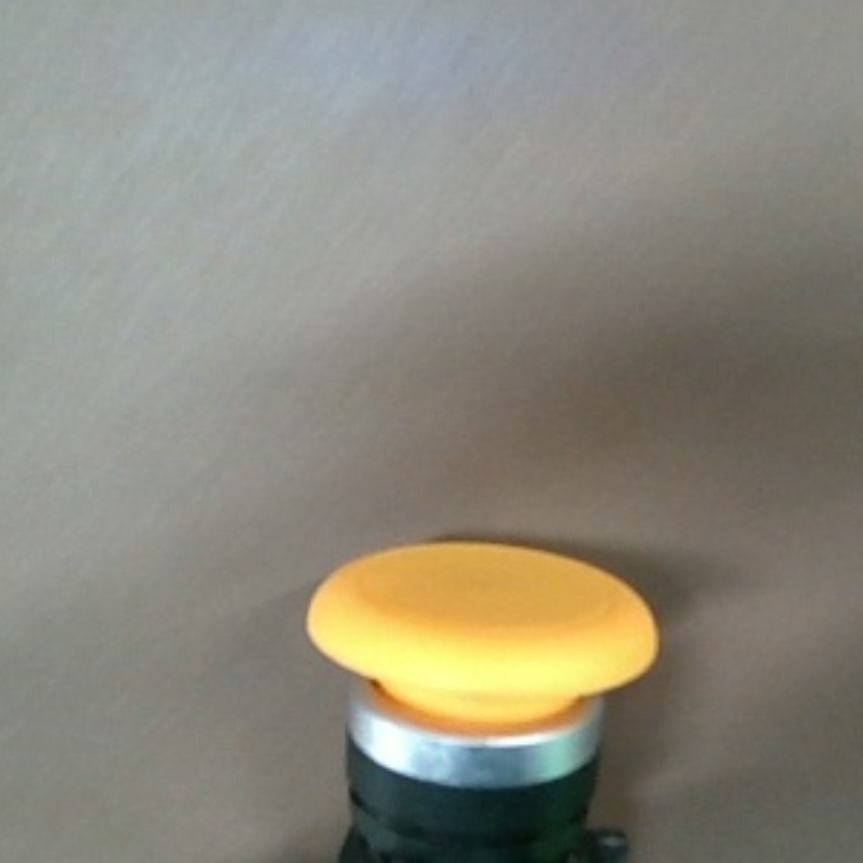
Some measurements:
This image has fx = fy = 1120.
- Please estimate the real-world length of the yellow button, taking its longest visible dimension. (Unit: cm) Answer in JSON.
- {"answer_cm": 3.9}
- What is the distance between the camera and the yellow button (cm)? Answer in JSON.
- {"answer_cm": 12.1}
